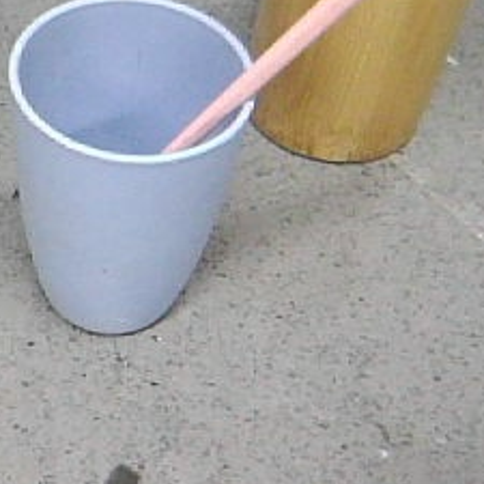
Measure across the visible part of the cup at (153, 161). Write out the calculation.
Physical span ≈ 6.9 cm
Opposite edges: (19, 167), (234, 158)
Span in pixels = sqrt((234 - 19)^2 + (167 - 158)^2) = 215 px
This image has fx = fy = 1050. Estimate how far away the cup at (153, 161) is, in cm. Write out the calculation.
Depth = focal length * physical span / span in pixels = 1050 * 6.9 / 215 = 33.7 cm
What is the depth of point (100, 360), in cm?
39.8
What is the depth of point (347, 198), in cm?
45.4
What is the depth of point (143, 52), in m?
0.36
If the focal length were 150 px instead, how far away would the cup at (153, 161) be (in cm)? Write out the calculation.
Depth = focal length * physical span / span in pixels = 150 * 6.9 / 215 = 4.8 cm
